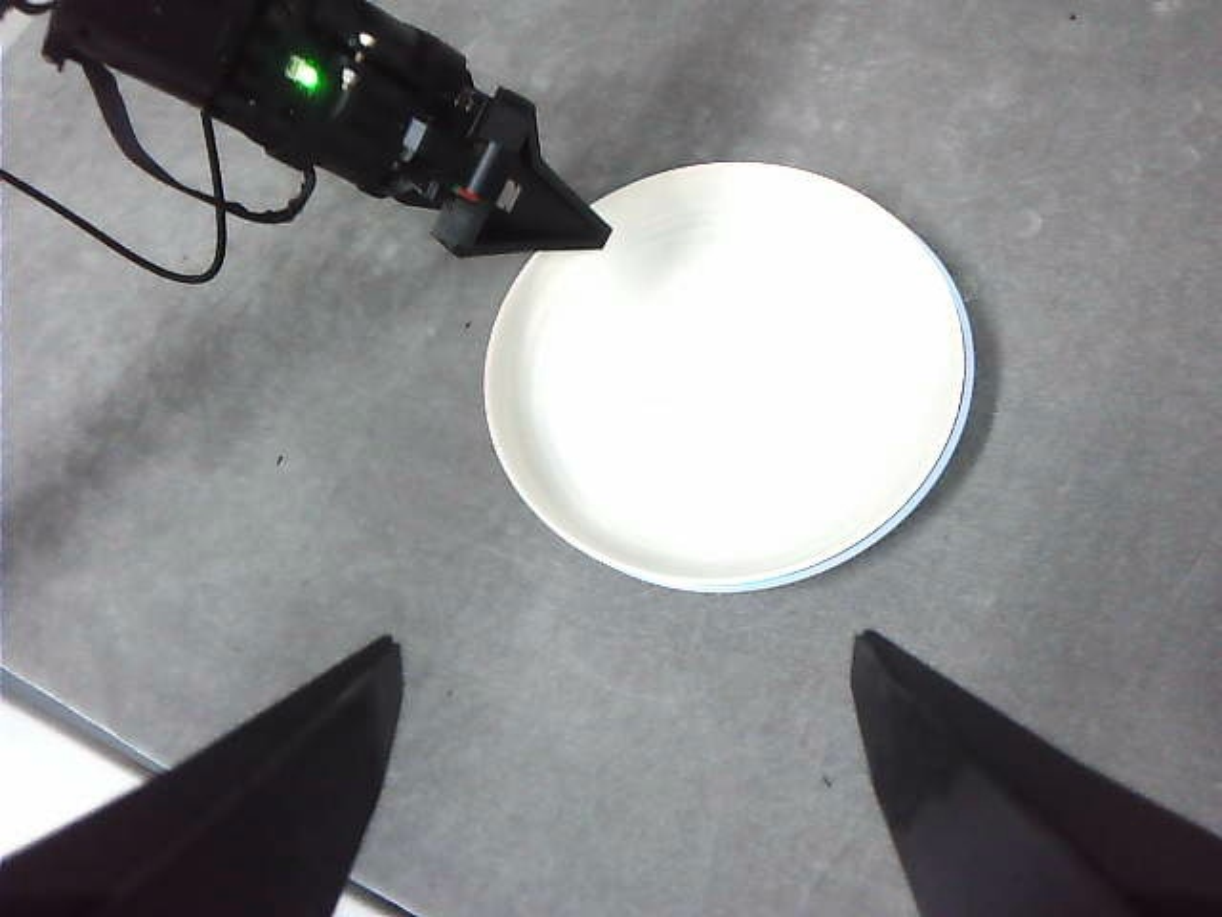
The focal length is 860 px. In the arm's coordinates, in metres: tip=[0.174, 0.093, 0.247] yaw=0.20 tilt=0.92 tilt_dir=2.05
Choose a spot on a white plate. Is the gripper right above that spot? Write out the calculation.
White plate: at (728, 392)
Spot straight below the gripper: (832, 827)
Error right in the image: about -0.026 m
Error up in the image: about 0.183 m
Image right, in the arm's axes = (cos(yaw), sin(yaw)) = (cos(0.20), sin(0.20)) = (0.980, 0.199)
Image up, in the arm's axes = (-sin(yaw), cos(yaw)) = (-0.199, 0.980)
Move = error right * image right + error up * image up = -0.026 * (0.980, 0.199) + 0.183 * (-0.199, 0.980) = (-0.062, 0.174) m
New position = tip + move = (0.174, 0.093) + (-0.062, 0.174) = (0.112, 0.267) m
Distance to move = sqrt((-0.062)^2 + 0.174^2) = 0.185 m
Lined up (within 0.02 m)? 0.185 >= 0.02, so no
